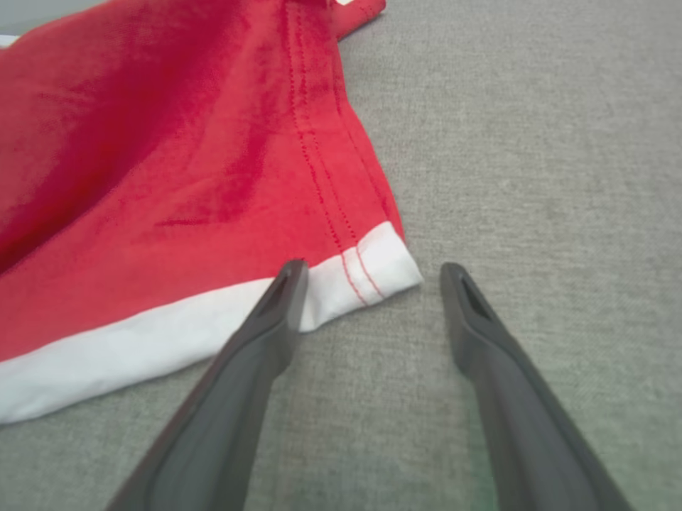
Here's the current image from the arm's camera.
**Question:** Is the surface at x=216, y=204 more in the foreground than the surface at x=415, y=439? (Y/N)
**Answer:** N.

**Question:** Report the depth value at the surface at x=300, y=253.
**Answer:** 10.8 cm.

**Question:** Let me know whether the surface at x=78, y=351 is farther from the camera than 8 cm. (Y/N)
**Answer:** Y.

